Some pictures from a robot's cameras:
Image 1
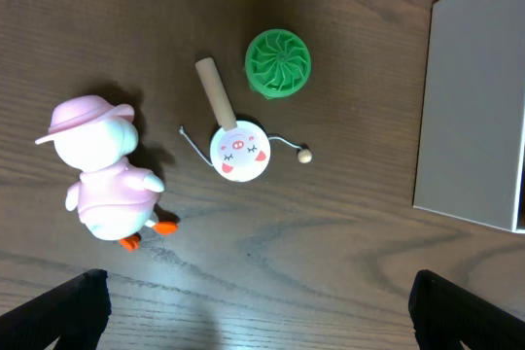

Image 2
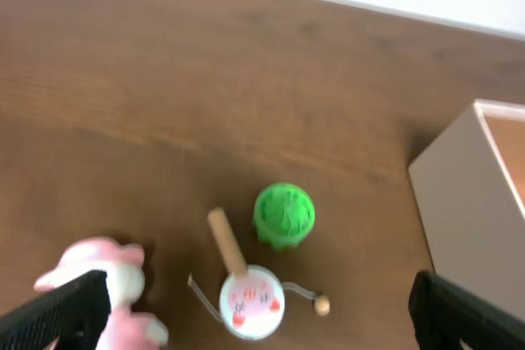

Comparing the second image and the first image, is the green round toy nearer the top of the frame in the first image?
yes
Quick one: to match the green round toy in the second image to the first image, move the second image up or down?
up
